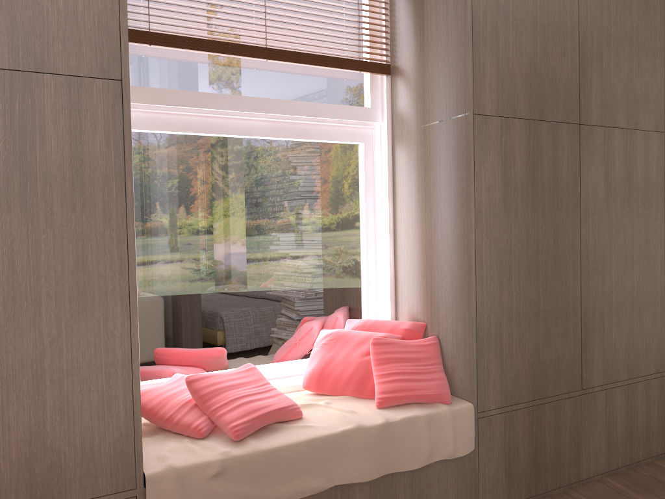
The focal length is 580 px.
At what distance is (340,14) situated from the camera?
2939mm

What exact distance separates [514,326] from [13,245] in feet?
6.73

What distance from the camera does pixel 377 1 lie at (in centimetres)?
294

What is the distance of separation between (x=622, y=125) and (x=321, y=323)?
6.12 feet

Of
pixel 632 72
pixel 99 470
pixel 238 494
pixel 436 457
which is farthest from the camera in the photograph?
pixel 632 72

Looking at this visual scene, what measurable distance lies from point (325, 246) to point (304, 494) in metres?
1.26

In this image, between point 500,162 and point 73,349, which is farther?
point 500,162

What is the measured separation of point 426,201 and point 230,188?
0.94 m

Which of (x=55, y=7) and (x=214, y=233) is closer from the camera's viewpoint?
(x=55, y=7)

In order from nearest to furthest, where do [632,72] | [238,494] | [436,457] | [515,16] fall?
[238,494], [436,457], [515,16], [632,72]

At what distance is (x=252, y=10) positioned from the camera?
2.63 meters

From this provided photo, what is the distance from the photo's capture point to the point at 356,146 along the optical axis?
307 cm

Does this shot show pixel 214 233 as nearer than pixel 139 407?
No

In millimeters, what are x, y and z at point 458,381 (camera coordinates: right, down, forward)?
(574, 604, 2631)

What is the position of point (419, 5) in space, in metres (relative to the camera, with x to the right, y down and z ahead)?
(0.42, -1.18, 2.78)

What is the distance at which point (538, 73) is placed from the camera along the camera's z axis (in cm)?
269

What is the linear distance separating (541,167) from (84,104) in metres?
1.98

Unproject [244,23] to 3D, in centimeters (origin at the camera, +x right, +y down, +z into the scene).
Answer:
(-41, -106, 270)

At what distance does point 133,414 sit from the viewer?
1.88 m

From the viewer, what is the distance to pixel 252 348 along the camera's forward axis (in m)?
2.82

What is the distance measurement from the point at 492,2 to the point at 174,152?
1571 millimetres

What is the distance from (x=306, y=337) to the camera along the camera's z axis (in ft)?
9.68

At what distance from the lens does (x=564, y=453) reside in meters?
2.82
